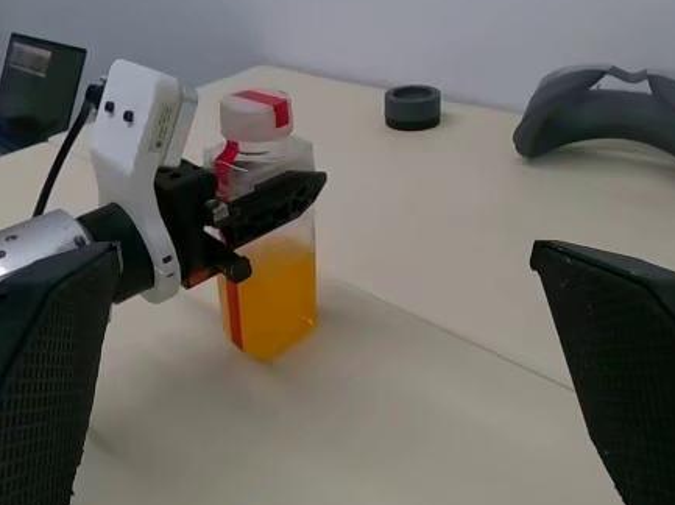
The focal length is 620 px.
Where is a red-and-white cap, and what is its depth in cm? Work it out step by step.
Position in the image: (257, 116)
Opposite edges: (220, 116), (292, 116)
Span in the image = 292 - 220 = 72 px
True span ≈ 3.7 cm
Depth = focal length × true span / span in the image = 620 × 3.7 / 72 = 31.9 cm
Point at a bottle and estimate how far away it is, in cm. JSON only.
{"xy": [270, 310], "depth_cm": 36.4}
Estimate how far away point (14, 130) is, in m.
1.06
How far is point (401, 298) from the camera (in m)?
0.41
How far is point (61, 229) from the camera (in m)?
0.27
